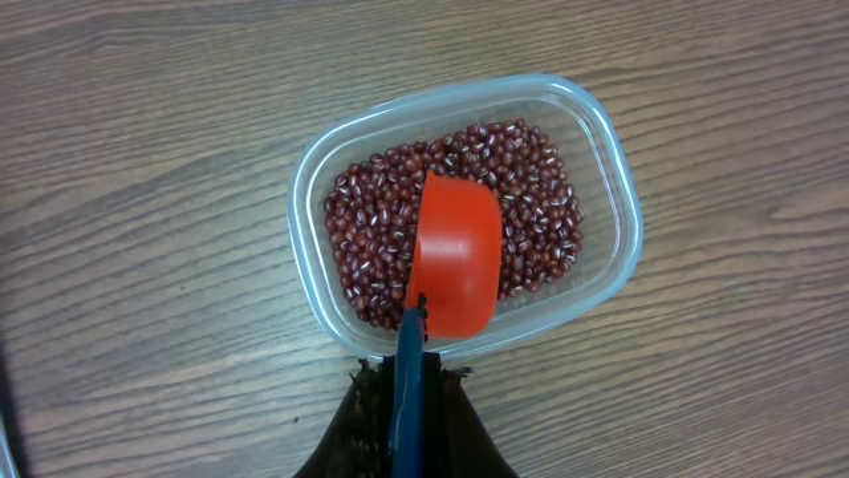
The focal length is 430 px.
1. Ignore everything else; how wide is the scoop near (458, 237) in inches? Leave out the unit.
1.2
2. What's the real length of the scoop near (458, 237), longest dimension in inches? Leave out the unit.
2.3
